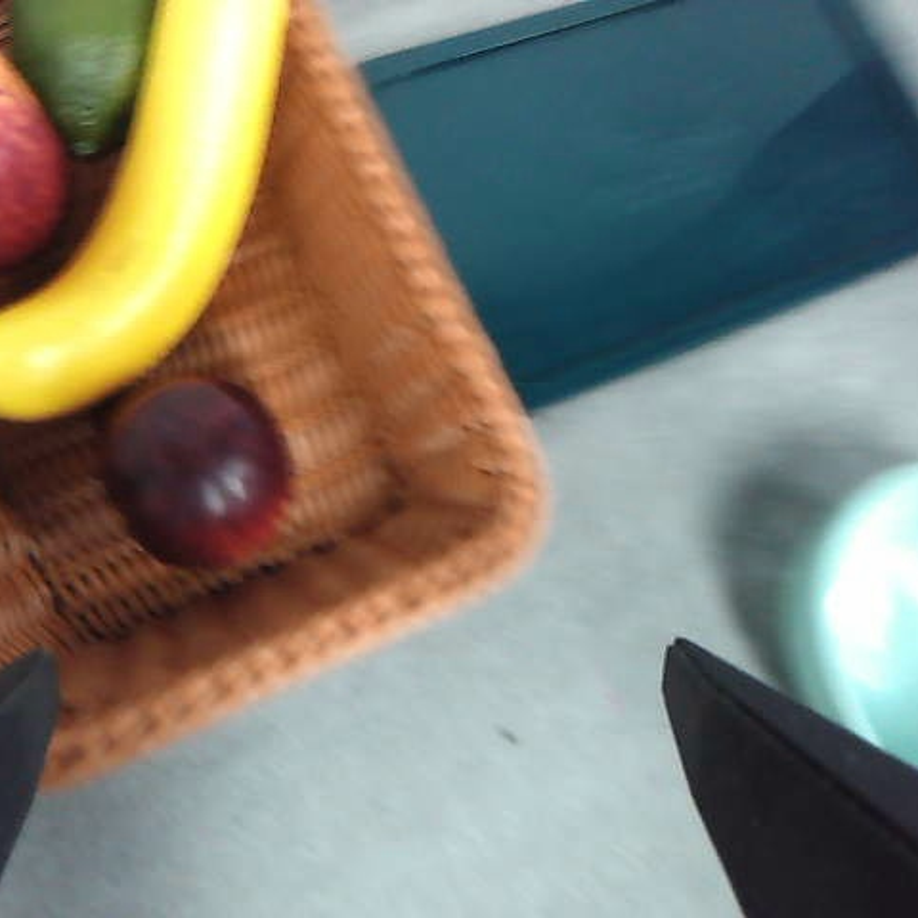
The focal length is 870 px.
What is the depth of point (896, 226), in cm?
38.2
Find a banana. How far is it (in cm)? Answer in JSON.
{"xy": [58, 349], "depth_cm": 26.5}
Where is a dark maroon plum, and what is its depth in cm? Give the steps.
Position in the image: (199, 463)
Opposite edges: (197, 381), (197, 565)
Apparent size = 565 - 381 = 184 px
Real size ≈ 5.6 cm
Distance = focal length * real size / apparent size = 870 * 5.6 / 184 = 26.5 cm
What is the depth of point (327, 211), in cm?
31.1
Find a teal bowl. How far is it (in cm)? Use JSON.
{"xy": [871, 626], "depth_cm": 34.5}
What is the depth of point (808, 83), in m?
0.39
